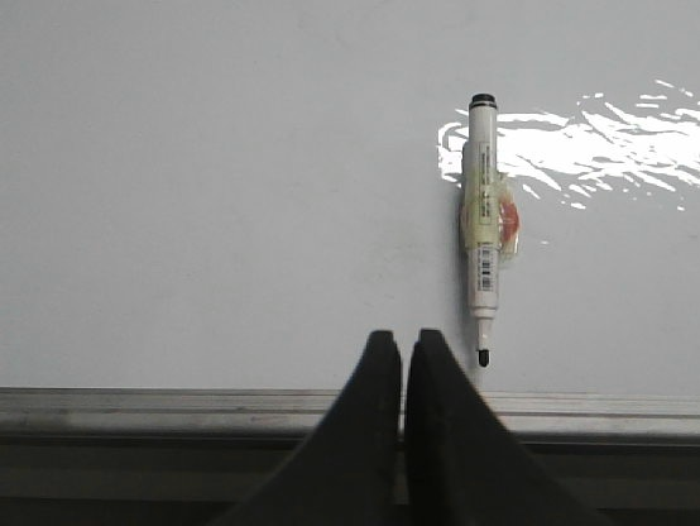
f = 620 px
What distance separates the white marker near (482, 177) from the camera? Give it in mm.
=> Around 313 millimetres.
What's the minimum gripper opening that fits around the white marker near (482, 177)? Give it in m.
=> That'd be about 0.017 metres.
